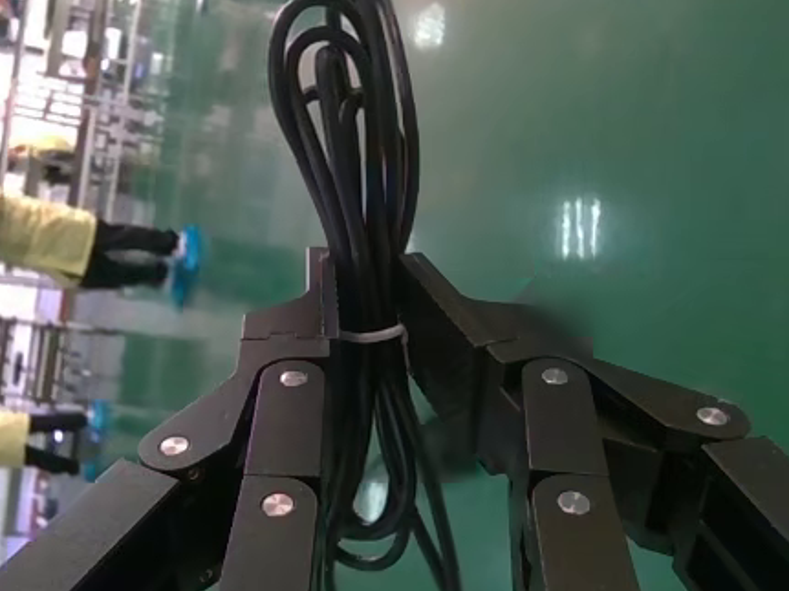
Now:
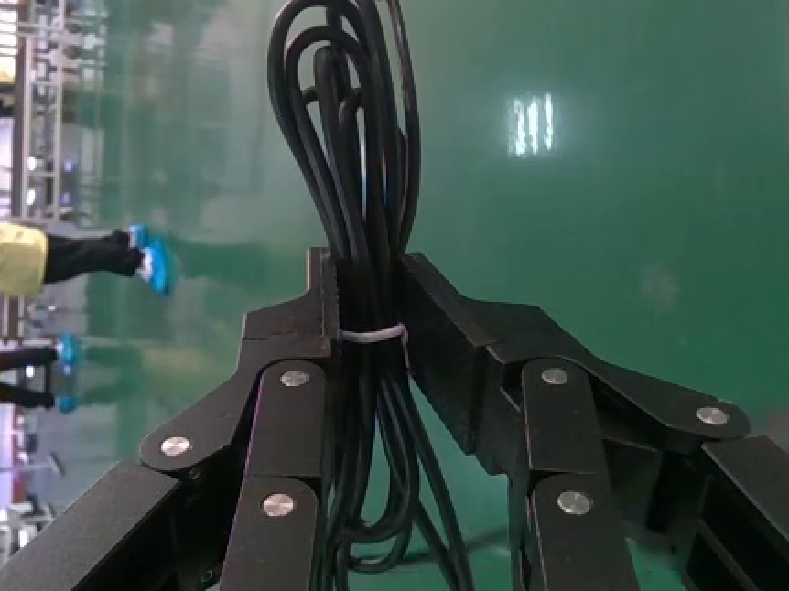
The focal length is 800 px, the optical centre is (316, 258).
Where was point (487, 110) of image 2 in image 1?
[537, 210]
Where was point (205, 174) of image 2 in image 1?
[251, 254]
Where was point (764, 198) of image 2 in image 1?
out of view
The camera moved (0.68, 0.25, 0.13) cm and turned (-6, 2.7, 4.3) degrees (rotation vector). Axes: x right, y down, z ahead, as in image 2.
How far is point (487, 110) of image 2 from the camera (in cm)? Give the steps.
Same point in image 1: (537, 210)
Lens distortion: small
Without the rotation = (537, 210) rotated by (6, -2.7, -4.3) degrees = (492, 111)
Parallax in x = 492 − 487 = 5 px, too small to triangulate
Depth by eye ≈ 80.8 cm
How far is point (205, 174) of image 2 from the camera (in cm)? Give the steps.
Same point in image 1: (251, 254)
Lens distortion: small
Without the rotation = (251, 254) rotated by (6, -2.7, -4.3) degrees = (209, 176)
Parallax in x = 209 − 205 = 4 px, too small to triangulate
Depth by eye ≈ 162.7 cm
